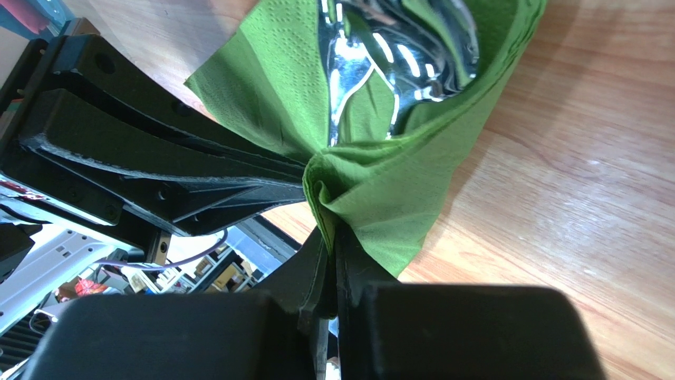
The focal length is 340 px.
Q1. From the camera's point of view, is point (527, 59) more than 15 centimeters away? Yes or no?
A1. no

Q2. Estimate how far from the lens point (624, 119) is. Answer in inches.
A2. approximately 2.7 inches

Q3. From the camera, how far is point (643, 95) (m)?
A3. approximately 0.064 meters

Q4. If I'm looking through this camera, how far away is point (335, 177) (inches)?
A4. approximately 5.4 inches

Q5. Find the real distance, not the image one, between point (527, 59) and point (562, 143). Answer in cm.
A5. approximately 2.4 centimeters

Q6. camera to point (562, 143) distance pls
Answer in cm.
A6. approximately 8.2 centimeters

